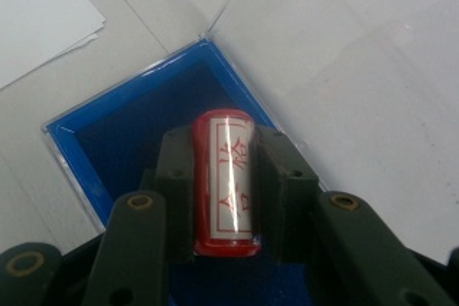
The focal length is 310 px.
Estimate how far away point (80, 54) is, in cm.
15.6
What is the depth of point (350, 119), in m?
0.161
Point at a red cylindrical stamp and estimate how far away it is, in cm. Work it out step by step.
Position in the image: (223, 127)
Opposite edges: (223, 110), (227, 255)
Size in the image = sqrt((227 - 223)^2 + (255 - 110)^2) = 145 px
Real size ≈ 4.2 cm
Depth = focal length * real size / size in the image = 310 * 4.2 / 145 = 9.0 cm
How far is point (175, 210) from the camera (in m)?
0.077
